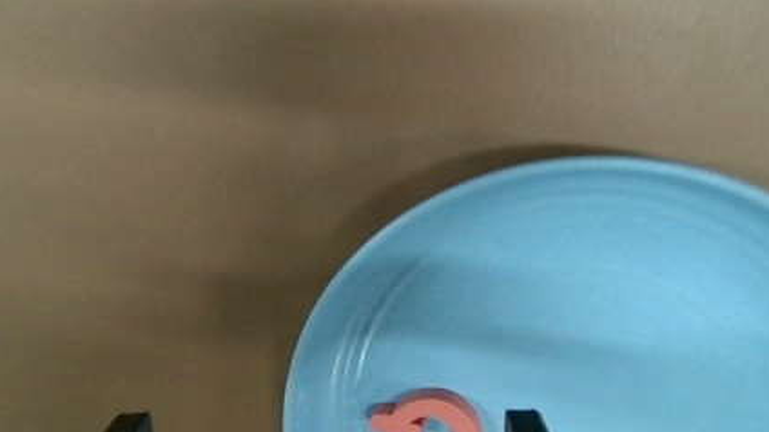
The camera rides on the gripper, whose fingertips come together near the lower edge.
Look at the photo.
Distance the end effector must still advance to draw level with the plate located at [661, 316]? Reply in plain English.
The fingertips would draw level with the plate located at [661, 316] after a forward move of 57 mm.
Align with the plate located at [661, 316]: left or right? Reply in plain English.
In this image, the plate located at [661, 316] sits on the gripper's right.
